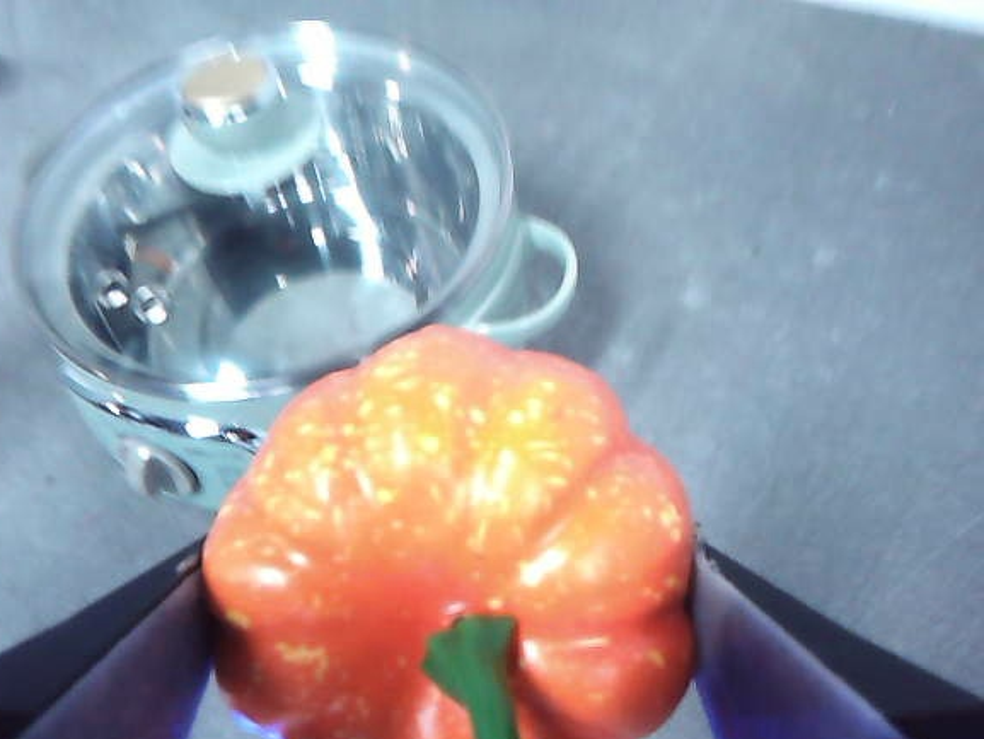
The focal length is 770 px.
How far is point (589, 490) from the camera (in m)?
0.118
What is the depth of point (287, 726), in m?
0.122
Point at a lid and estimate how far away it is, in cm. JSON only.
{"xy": [178, 256], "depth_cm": 47.5}
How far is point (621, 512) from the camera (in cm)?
11.6
